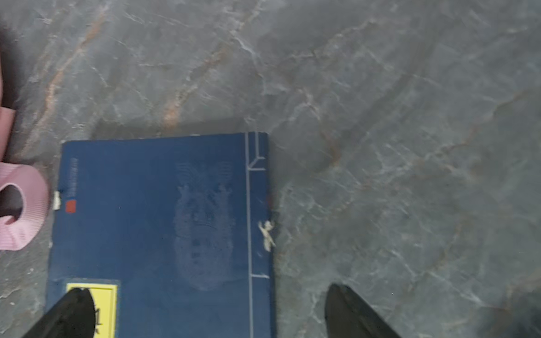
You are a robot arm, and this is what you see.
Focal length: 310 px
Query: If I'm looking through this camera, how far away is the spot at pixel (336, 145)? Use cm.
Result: 16.7 centimeters
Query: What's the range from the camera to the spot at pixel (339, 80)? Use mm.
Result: 169 millimeters
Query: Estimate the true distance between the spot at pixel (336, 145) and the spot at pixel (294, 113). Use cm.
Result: 2.7 centimeters
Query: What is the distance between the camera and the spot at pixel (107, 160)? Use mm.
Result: 173 millimeters
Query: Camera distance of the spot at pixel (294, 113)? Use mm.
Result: 173 millimeters
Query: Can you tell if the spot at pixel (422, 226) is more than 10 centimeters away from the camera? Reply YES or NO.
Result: YES
